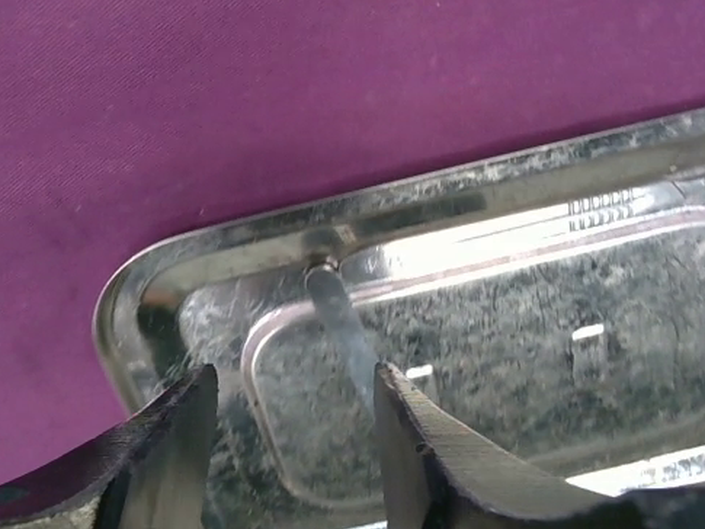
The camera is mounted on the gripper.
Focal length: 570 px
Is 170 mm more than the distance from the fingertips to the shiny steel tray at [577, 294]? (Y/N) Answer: Y
